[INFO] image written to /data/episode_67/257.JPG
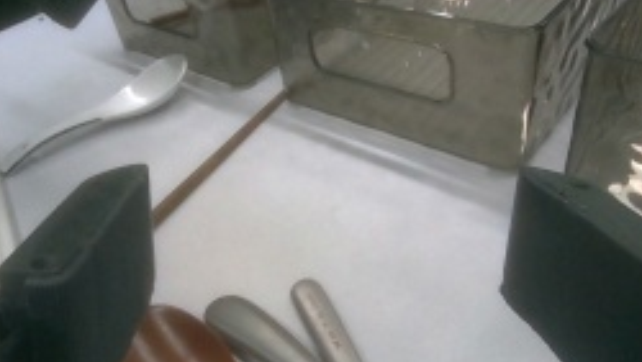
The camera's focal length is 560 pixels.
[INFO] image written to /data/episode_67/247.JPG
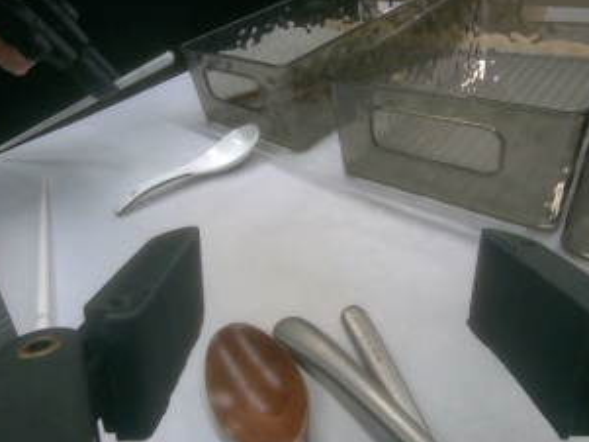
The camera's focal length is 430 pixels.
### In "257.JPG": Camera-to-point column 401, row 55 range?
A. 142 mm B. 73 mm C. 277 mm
C.

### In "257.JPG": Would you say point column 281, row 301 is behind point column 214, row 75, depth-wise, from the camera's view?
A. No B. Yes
A.

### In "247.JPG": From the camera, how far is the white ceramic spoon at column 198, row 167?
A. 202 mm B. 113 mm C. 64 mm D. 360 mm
D.

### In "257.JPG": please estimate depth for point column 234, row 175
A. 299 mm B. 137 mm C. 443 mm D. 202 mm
A.

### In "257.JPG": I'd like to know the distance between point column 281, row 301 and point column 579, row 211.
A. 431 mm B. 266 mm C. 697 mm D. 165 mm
D.

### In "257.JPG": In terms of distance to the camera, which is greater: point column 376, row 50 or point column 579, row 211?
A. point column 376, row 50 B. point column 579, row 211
A.

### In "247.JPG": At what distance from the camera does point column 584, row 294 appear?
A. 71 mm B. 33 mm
A.

